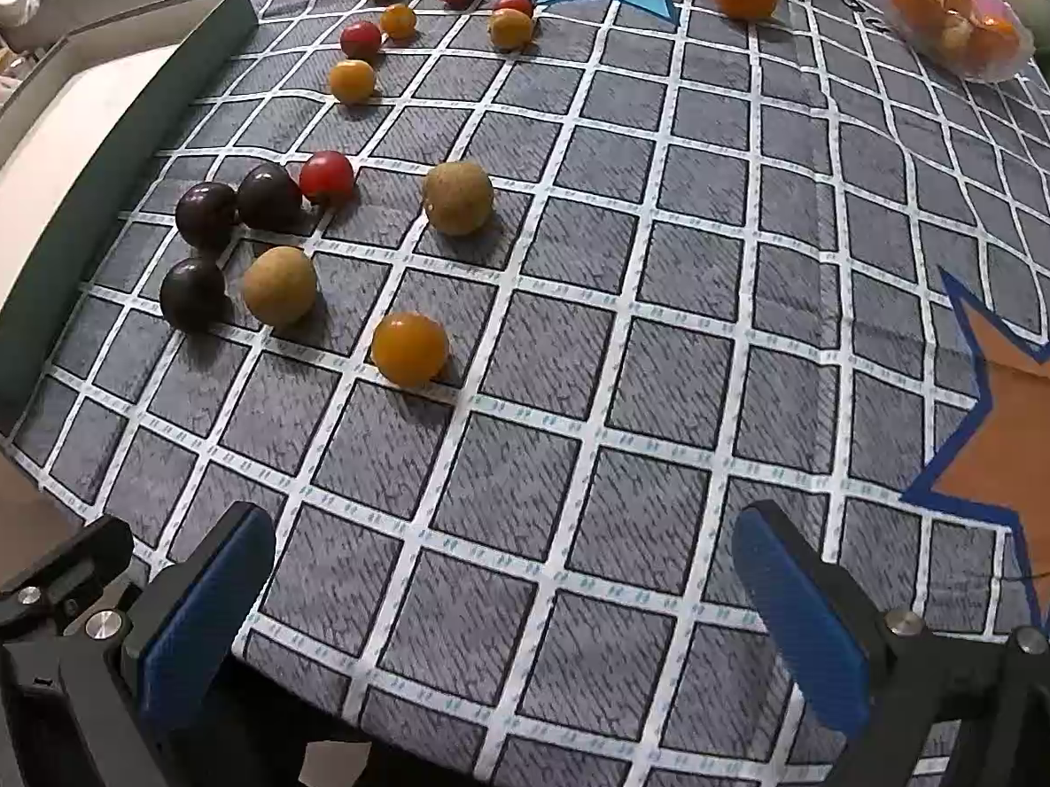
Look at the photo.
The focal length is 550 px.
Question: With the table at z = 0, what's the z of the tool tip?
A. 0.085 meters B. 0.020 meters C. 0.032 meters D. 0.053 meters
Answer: B

